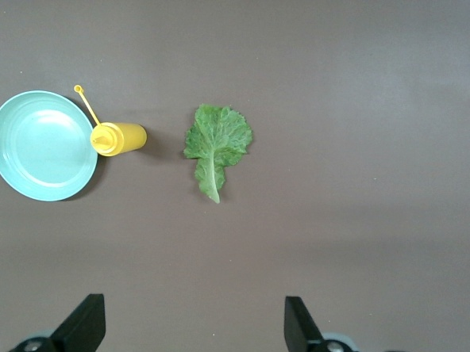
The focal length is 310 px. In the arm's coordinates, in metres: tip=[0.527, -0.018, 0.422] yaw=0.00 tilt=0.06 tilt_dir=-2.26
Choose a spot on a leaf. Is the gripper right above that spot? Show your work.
Leaf: pixel (220, 135)
Spot straight below the gripper: (218, 188)
Gap right in the picture ≈ 0.006 m
Gap up in the picture ≈ 0.097 m
Picture right, in the arm's axes = (cos(yaw), sin(yaw)) = (cos(0.00), sin(0.00)) = (1.000, 0.000)
Picture up, in the arm's axes = (-sin(yaw), cos(yaw)) = (0.000, 1.000)
Move = gap right * picture right + gap up * picture up = 0.006 * (1.000, 0.000) + 0.097 * (0.000, 1.000) = (0.006, 0.097) m
New position = tip + move = (0.527, -0.018) + (0.006, 0.097) = (0.533, 0.079) m
Distance to move = sqrt(0.006^2 + 0.097^2) = 0.097 m
Lined up (within 0.02 m)? 0.097 >= 0.02, so no
